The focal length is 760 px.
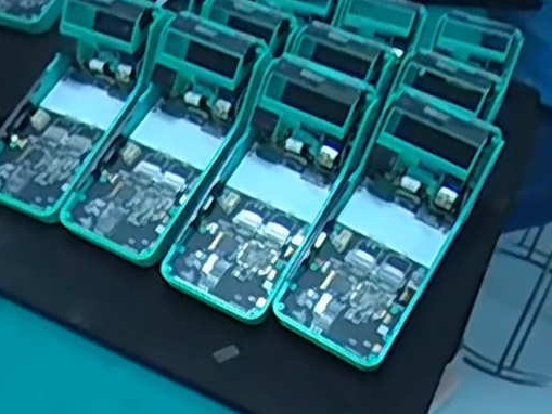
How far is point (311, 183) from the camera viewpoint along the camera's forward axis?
526 mm

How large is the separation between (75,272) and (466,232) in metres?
0.26

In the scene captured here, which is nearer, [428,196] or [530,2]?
[428,196]

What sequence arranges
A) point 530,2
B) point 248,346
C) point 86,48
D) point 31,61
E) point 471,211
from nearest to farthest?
point 248,346 → point 471,211 → point 86,48 → point 31,61 → point 530,2

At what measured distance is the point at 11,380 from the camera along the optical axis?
1.480 feet

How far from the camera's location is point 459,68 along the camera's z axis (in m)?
0.58

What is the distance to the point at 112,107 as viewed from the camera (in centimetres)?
56.0

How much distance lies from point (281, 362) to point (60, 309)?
0.14m

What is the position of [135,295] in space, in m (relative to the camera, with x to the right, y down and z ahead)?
(-0.091, 0.057, 0.486)

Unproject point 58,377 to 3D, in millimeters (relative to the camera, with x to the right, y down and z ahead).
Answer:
(-131, 103, 454)

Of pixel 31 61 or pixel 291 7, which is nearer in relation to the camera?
pixel 31 61

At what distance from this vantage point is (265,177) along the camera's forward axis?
52.4 centimetres

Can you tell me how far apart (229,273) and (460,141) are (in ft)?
0.55

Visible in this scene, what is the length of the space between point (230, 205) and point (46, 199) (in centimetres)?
12.7

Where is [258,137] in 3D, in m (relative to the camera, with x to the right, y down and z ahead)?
(-0.012, -0.049, 0.536)

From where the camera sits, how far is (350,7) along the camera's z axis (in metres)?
0.74

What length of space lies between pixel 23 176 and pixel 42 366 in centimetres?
14.3

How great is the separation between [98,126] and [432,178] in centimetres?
23.9

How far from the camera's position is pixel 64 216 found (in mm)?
503

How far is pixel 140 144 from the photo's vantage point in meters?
0.54

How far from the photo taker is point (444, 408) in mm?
1452

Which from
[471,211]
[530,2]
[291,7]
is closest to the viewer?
[471,211]
